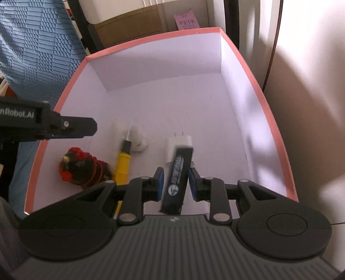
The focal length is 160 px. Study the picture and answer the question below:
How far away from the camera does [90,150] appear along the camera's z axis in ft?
0.973

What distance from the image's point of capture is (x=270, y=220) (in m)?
0.049

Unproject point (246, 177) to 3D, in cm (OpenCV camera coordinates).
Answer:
(10.7, 6.3, 22.0)

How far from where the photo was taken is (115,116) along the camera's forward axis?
33.0 centimetres

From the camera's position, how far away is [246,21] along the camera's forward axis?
33.2cm

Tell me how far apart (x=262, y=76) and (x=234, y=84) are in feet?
0.572

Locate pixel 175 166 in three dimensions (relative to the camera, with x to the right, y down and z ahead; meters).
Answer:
(0.000, 0.026, 0.134)

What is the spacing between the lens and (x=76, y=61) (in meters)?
0.310

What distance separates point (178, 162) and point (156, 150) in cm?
14.0

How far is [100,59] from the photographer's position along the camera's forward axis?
299 millimetres

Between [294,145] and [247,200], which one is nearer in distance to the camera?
[247,200]

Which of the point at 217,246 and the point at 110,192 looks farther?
the point at 110,192

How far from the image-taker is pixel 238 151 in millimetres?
243

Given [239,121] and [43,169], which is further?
[239,121]

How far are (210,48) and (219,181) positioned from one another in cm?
30.4

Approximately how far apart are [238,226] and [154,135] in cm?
24.9

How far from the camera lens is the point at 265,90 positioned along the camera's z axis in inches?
14.51
